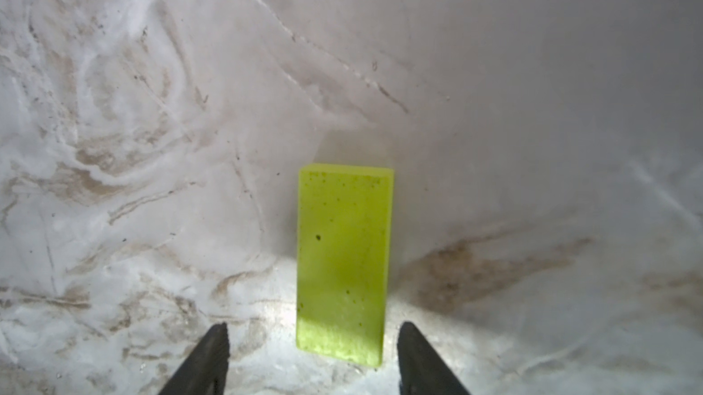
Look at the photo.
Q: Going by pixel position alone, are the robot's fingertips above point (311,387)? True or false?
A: True.
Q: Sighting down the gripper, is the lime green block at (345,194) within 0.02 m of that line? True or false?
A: false
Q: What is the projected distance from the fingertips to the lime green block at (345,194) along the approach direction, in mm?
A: The lime green block at (345,194) is 15 mm ahead.
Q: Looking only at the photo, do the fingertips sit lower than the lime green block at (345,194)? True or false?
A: True.
